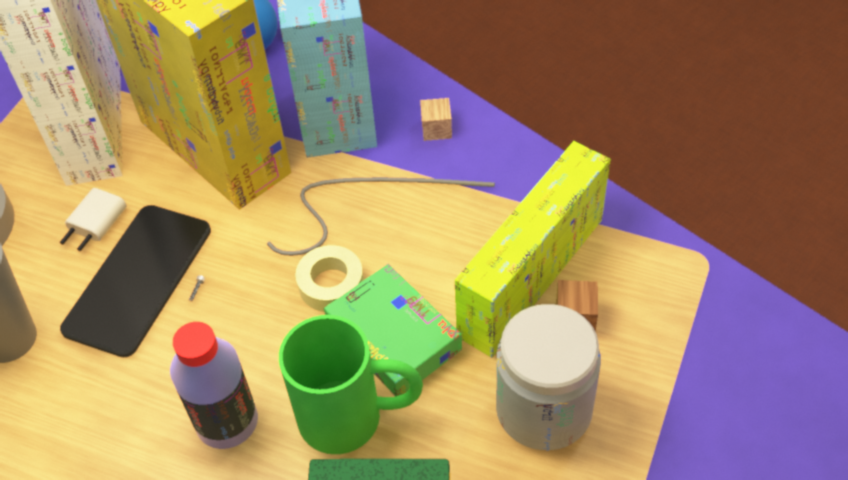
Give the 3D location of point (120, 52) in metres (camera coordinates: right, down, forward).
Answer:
(-0.275, -0.170, 0.974)

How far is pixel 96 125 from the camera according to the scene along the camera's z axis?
3.157ft

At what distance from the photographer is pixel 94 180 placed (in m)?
1.02

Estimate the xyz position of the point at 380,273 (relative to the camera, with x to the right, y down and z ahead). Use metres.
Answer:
(-0.037, 0.028, 0.906)

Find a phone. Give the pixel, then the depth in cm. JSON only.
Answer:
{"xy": [135, 281], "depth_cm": 93.5}

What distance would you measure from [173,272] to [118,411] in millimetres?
134

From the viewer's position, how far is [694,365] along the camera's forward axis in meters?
0.87

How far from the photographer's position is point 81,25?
0.95 meters

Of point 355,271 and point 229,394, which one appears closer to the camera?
point 229,394

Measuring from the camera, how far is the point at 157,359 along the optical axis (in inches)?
35.27

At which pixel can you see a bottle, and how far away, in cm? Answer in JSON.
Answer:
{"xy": [212, 386], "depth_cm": 77.5}

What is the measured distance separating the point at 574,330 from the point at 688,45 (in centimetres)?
140.8

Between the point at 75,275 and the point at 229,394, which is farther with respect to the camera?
the point at 75,275

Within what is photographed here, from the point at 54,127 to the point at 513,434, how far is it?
0.48 metres

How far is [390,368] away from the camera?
78.5 cm

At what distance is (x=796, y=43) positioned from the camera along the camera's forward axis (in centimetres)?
204.6

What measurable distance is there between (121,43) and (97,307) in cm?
23.5

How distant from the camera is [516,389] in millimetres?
772
